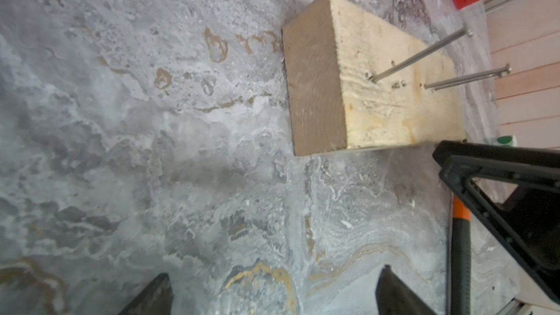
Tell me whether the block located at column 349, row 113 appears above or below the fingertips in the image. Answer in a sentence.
The block located at column 349, row 113 appears above the fingertips in the image.
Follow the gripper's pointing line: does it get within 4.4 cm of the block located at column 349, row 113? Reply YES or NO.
NO
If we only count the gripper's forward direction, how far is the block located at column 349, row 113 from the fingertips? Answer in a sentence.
The forward offset of the block located at column 349, row 113 from the gripper's fingertips along the approach axis is 0.056 m.
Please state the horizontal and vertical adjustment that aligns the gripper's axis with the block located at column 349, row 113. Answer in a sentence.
In the tool frame, pointing the fingers straight at the block located at column 349, row 113 calls for a shift of 0.039 m right and 0.044 m up.
